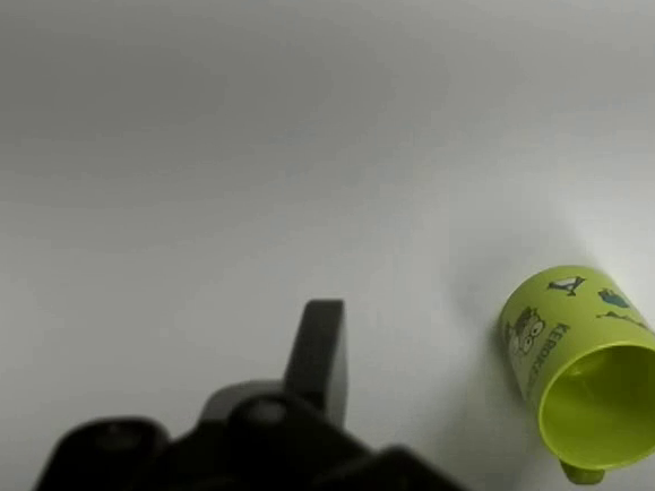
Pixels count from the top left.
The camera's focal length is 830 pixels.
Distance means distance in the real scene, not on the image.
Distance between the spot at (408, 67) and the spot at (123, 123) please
6.1 inches

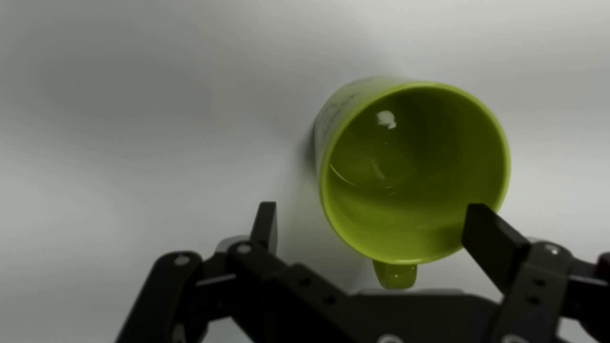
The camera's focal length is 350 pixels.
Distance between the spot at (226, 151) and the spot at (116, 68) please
3.3 inches

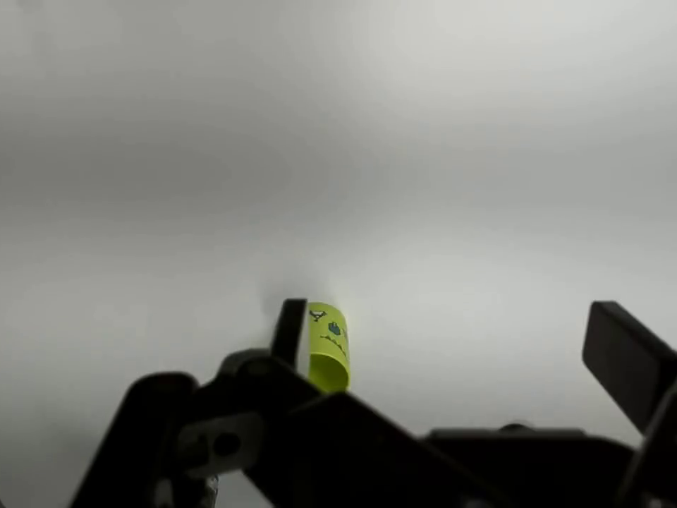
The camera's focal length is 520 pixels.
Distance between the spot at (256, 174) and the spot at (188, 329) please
9.3 inches

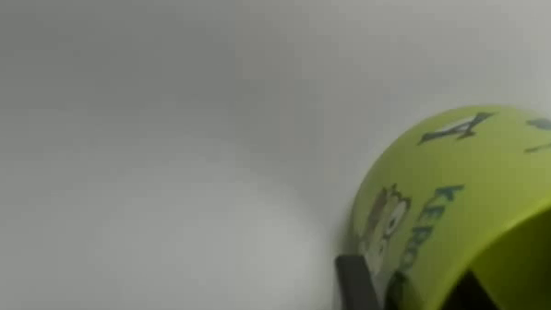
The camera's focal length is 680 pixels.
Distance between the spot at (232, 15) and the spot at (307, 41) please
0.9 inches

